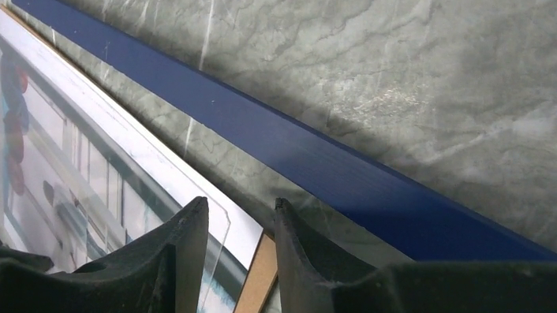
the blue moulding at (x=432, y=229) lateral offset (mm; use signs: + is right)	56
